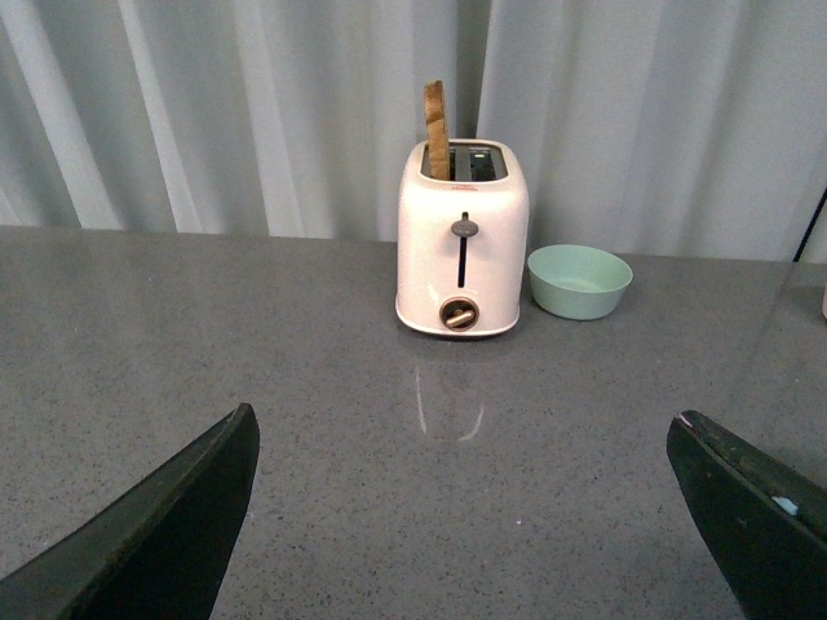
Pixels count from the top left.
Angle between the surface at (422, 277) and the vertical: 0°
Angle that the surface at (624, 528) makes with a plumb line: 90°
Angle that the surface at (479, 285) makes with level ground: 89°
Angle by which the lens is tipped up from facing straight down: 59°
